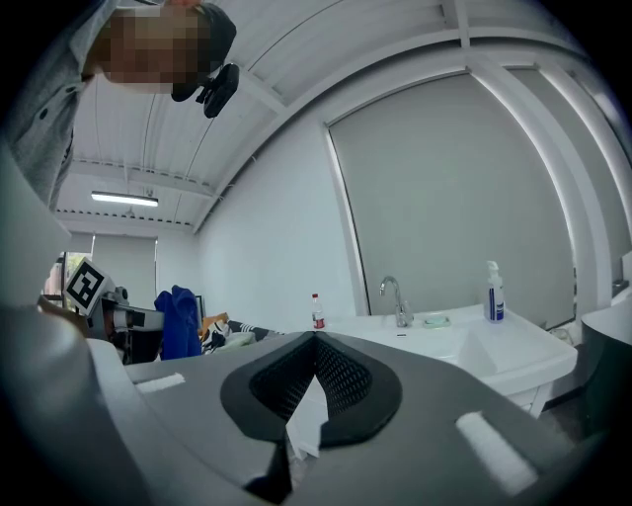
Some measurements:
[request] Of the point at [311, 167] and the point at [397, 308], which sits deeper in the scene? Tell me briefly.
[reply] The point at [311, 167], by depth.
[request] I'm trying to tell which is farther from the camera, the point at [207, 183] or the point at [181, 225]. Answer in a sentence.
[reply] It's the point at [181, 225].
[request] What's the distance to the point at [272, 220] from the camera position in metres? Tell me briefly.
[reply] 1.36 meters from the camera.
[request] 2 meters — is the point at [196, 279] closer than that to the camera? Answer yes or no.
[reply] No
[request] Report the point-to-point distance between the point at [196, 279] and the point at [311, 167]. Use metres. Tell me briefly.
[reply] 3.70 meters
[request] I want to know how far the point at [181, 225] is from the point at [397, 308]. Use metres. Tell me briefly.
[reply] 4.62 meters or so.
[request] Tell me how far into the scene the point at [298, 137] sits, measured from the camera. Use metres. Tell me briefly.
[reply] Somewhere near 1.22 meters.
